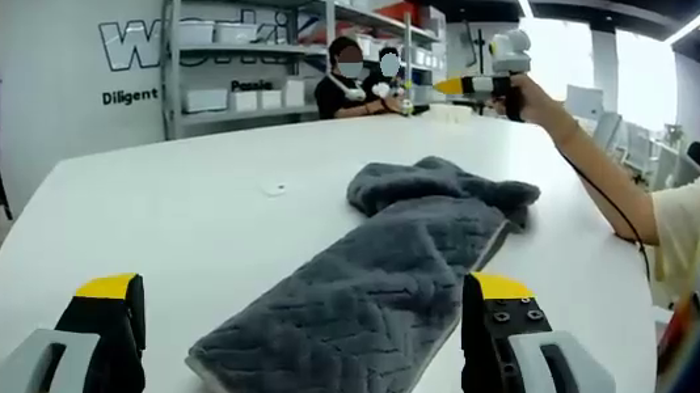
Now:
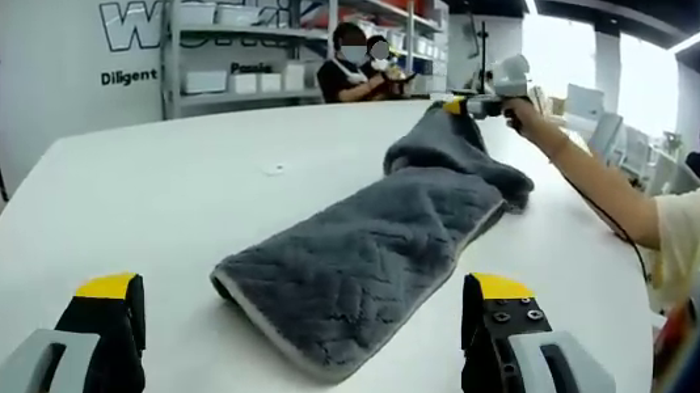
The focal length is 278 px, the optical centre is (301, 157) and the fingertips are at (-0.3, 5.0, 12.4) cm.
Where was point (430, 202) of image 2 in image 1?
[431, 241]
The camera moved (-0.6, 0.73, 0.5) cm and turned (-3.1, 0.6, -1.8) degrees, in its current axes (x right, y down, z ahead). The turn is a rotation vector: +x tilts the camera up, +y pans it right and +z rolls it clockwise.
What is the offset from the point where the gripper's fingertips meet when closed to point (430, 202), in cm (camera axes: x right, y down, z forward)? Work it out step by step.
Same point in image 1: (431, 241)
Lens distortion: too large to triangulate
Depth by eye ~ 24.9 cm
Right of the camera ~ 12.7 cm
Down from the camera ~ 4.4 cm
From the fingertips = (right, down, depth) - fingertips = (12.7, 4.4, 24.9) - (-0.3, 5.0, 12.4) = (13.0, -0.6, 12.5) cm
Between the fingers? no
